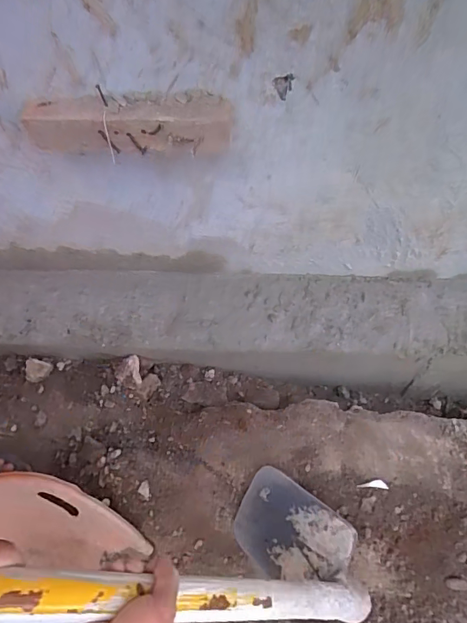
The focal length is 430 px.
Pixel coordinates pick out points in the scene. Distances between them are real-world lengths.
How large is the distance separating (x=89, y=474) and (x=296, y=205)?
0.65m

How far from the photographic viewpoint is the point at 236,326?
2.874ft

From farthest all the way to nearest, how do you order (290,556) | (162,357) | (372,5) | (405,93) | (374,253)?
(162,357) → (374,253) → (290,556) → (405,93) → (372,5)

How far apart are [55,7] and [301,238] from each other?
515 mm

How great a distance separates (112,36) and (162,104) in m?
0.09

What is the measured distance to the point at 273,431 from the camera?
876 millimetres

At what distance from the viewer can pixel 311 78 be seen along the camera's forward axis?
0.51 m

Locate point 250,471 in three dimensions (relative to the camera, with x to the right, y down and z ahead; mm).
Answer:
(34, 315, 848)

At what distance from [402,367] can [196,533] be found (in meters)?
0.53

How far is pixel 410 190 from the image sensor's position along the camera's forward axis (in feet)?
2.19

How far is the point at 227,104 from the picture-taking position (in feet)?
1.80

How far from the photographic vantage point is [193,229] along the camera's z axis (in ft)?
2.60

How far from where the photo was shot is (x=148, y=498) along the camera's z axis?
32.79 inches

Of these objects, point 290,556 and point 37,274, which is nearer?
point 290,556

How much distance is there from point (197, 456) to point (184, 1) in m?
0.74

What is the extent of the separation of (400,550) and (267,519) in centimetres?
24.2

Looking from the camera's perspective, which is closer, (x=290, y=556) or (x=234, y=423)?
(x=290, y=556)

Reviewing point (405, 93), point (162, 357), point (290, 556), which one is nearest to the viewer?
point (405, 93)

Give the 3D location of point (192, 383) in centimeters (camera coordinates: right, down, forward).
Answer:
(-9.1, 15.9, 94.7)

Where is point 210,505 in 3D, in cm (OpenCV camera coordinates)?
(-4.4, 37.4, 82.9)

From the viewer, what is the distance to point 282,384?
103.1 centimetres

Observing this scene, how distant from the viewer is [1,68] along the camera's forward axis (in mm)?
522

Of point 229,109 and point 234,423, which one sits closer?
point 229,109
